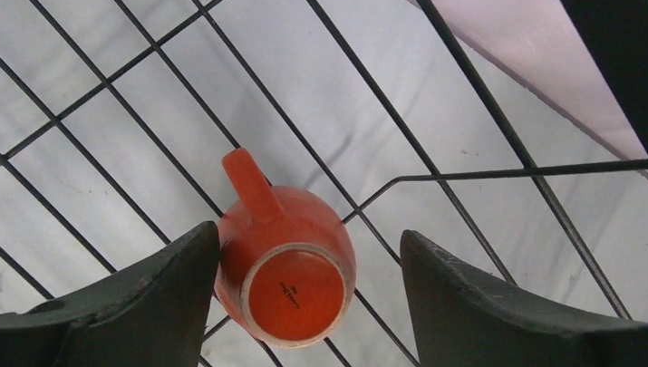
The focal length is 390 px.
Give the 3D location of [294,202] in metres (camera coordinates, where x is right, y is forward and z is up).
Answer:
(-0.011, 0.150, -0.007)

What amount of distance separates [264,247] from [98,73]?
128 mm

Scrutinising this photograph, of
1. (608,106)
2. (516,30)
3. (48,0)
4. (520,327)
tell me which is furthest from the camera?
(608,106)

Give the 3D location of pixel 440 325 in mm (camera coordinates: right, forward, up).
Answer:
(32, 105, -39)

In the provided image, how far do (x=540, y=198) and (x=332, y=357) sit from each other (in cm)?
16.6

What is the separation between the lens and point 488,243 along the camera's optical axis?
0.243 m

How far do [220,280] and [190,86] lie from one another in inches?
4.06

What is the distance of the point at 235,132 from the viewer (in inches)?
7.98

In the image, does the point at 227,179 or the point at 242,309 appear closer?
the point at 242,309

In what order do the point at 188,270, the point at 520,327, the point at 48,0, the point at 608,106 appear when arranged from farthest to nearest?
the point at 608,106 > the point at 48,0 > the point at 188,270 > the point at 520,327

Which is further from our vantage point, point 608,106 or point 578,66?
point 608,106

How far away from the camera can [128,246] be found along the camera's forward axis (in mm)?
191

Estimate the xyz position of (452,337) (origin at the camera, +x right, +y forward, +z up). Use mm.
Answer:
(32, 96, -38)

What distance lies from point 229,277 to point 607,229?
0.264 meters

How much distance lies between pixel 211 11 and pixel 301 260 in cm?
14.2

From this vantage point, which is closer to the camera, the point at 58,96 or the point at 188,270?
the point at 188,270

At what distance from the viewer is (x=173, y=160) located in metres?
0.193

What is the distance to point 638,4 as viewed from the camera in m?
0.075

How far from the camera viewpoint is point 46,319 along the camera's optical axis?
0.211 ft

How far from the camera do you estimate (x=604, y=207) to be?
0.877 feet

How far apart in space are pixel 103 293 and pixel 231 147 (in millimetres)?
127

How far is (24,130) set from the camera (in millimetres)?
177

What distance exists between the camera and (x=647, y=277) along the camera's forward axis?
0.277m
